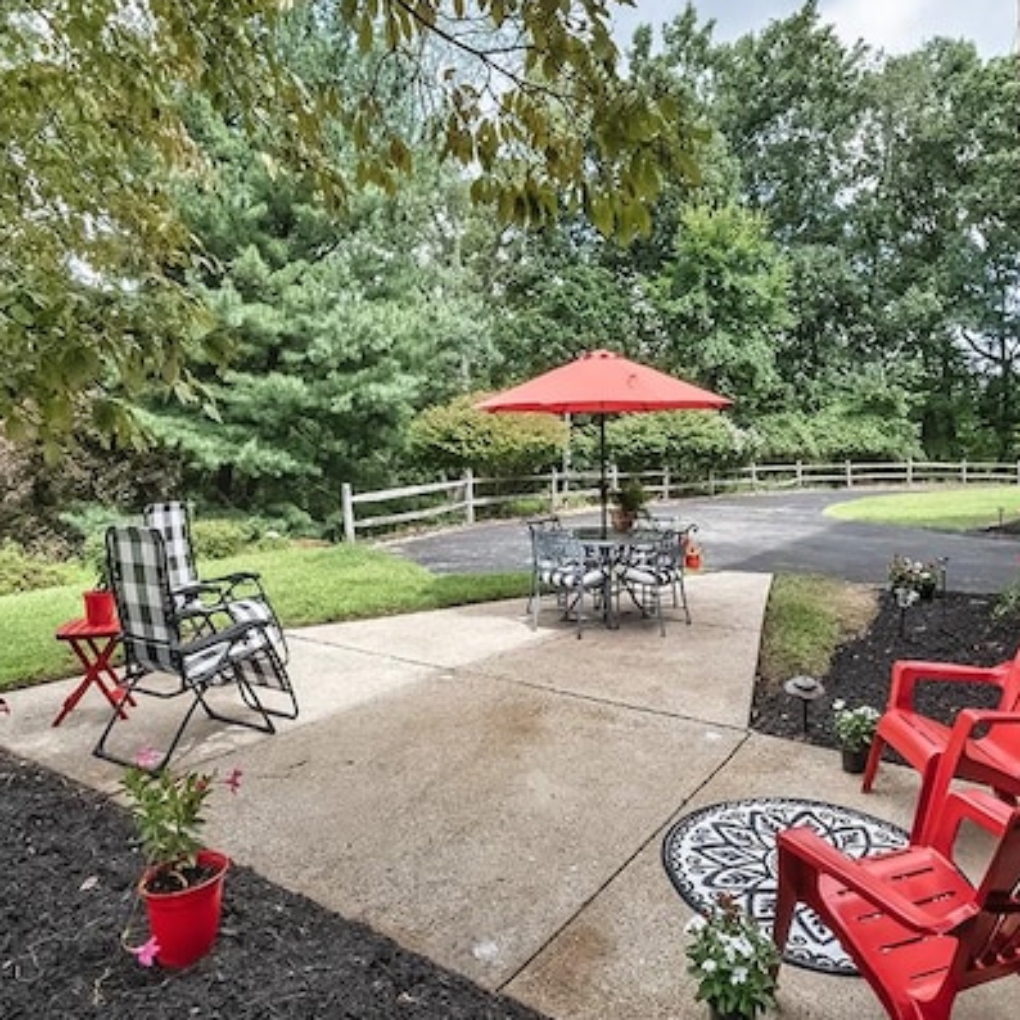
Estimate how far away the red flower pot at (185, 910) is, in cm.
235.7
